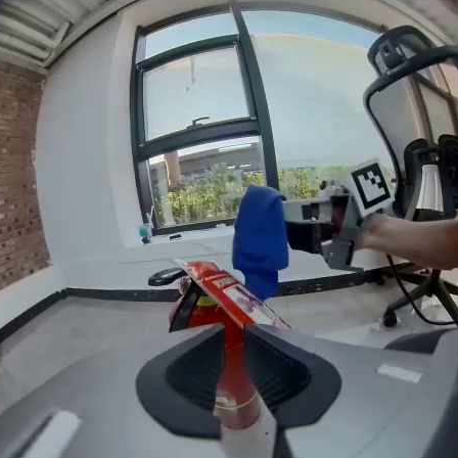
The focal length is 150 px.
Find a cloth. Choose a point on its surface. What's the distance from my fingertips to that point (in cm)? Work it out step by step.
Where the fingertips would meet: pixel (241, 320), depth ≈ 11.0 cm
Cloth: pixel (261, 241), depth ≈ 20.2 cm
Forward = object depth − fingertip depth = 20.2 − 11.0 = 9.2 cm
Right of the fingertips ≈ 3.3 cm
Down from the fingertips ≈ -6.3 cm
Straight-line distance = √(forward² + right² + down²) = √(9.2² + 3.3² + (-6.3)²) = 11.6 cm
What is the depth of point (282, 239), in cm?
19.8
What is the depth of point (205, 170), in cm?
102.6
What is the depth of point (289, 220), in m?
0.207
